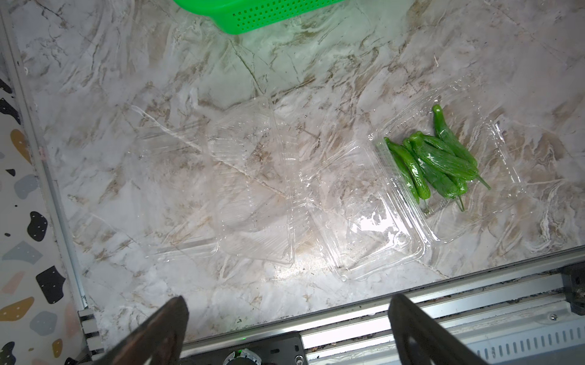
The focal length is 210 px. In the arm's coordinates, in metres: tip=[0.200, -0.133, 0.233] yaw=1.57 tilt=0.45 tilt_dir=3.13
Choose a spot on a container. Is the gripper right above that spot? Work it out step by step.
Container: pixel (376, 231)
Spot straight below the gripper: (288, 219)
Error right in the picture ≈ 0.136 m
Error up in the picture ≈ -0.017 m
Picture right, in the arm's axes = (cos(yaw), sin(yaw)) = (cos(1.57), sin(1.57)) = (0.001, 1.000)
Picture up, in the arm's axes = (-sin(yaw), cos(yaw)) = (-1.000, 0.001)
Move = error right × picture right + error up × picture up = 0.136 × (0.001, 1.000) + (-0.017) × (-1.000, 0.001) = (0.017, 0.136) m
New position = tip + move = (0.200, -0.133) + (0.017, 0.136) = (0.217, 0.003) m
Length of the move = √(0.017² + 0.136²) = 0.137 m
Lined up (within 0.02 m)? 0.137 ≥ 0.02, so no
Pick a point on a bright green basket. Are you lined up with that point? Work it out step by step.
Bright green basket: pixel (238, 15)
Spot straight below the gripper: (288, 219)
Error right in the picture ≈ -0.062 m
Error up in the picture ≈ 0.249 m
Picture right, in the arm's axes = (cos(yaw), sin(yaw)) = (cos(1.57), sin(1.57)) = (0.001, 1.000)
Picture up, in the arm's axes = (-sin(yaw), cos(yaw)) = (-1.000, 0.001)
Move = error right × picture right + error up × picture up = -0.062 × (0.001, 1.000) + 0.249 × (-1.000, 0.001) = (-0.249, -0.062) m
New position = tip + move = (0.200, -0.133) + (-0.249, -0.062) = (-0.049, -0.195) m
Length of the move = √((-0.249)² + (-0.062)²) = 0.257 m
Lined up (within 0.02 m)? 0.257 ≥ 0.02, so no
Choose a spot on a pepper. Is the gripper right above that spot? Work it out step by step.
Pepper: pixel (397, 148)
Spot straight below the gripper: (288, 219)
Error right in the picture ≈ 0.159 m
Error up in the picture ≈ 0.100 m
Picture right, in the arm's axes = (cos(yaw), sin(yaw)) = (cos(1.57), sin(1.57)) = (0.001, 1.000)
Picture up, in the arm's axes = (-sin(yaw), cos(yaw)) = (-1.000, 0.001)
Move = error right × picture right + error up × picture up = 0.159 × (0.001, 1.000) + 0.100 × (-1.000, 0.001) = (-0.100, 0.159) m
New position = tip + move = (0.200, -0.133) + (-0.100, 0.159) = (0.100, 0.026) m
Length of the move = √((-0.100)² + 0.159²) = 0.188 m
Lined up (within 0.02 m)? 0.188 ≥ 0.02, so no
